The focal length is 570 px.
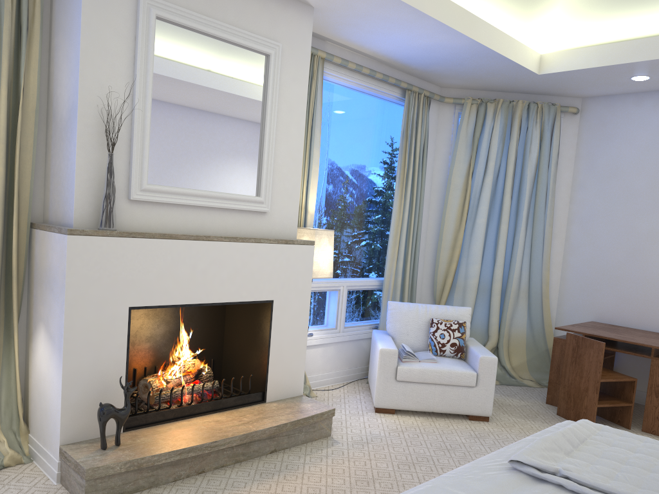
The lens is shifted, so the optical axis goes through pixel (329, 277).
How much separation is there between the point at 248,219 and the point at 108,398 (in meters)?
1.20

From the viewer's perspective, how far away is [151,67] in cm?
267

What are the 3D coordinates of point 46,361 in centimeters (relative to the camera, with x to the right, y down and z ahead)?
(-131, 39, 263)

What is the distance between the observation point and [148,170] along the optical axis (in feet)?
9.03

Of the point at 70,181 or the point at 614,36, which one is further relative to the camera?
the point at 614,36

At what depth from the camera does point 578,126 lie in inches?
195

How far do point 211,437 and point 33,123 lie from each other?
171cm

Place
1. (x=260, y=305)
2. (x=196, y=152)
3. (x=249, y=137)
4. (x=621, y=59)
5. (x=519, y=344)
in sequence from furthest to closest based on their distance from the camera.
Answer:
(x=519, y=344), (x=621, y=59), (x=260, y=305), (x=249, y=137), (x=196, y=152)

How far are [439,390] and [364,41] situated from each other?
7.94 feet

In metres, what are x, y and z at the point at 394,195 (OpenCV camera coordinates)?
(0.53, -0.66, 4.60)

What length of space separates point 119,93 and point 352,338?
260 cm

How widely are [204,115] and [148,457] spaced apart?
1683 millimetres

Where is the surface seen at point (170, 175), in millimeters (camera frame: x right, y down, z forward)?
(-789, -509, 2834)

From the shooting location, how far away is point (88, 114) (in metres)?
2.53

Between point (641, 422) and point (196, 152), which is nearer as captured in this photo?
point (196, 152)

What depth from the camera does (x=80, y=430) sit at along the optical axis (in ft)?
8.47

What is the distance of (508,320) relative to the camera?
4.98 meters

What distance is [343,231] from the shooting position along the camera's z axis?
4441mm

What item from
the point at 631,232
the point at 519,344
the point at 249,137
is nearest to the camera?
the point at 249,137

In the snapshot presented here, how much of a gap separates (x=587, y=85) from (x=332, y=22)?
225 cm

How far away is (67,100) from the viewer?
2.57 m

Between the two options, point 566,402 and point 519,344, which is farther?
point 519,344

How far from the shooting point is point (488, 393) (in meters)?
3.82
